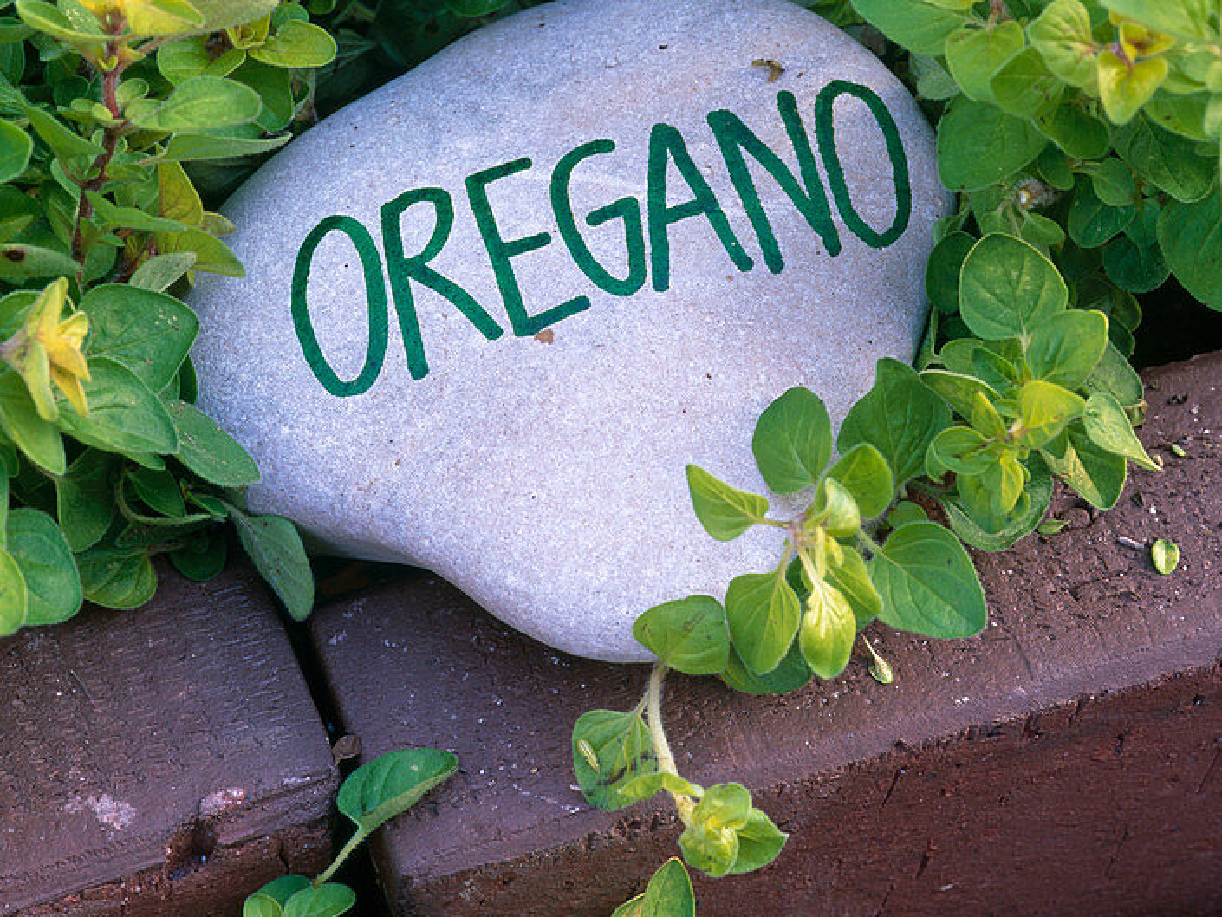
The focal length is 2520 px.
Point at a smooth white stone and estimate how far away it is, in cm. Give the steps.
Position in the image: (604, 375)
Opposite edges: (260, 507), (900, 89)
Apparent size = sqrt((900 - 260)^2 + (507 - 89)^2) = 764 px
Actual size: about 14.4 cm
Depth = focal length * actual size / apparent size = 2520 * 14.4 / 764 = 47.5 cm
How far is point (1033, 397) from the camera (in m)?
0.424
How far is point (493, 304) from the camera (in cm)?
47.8
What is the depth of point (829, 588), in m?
0.410
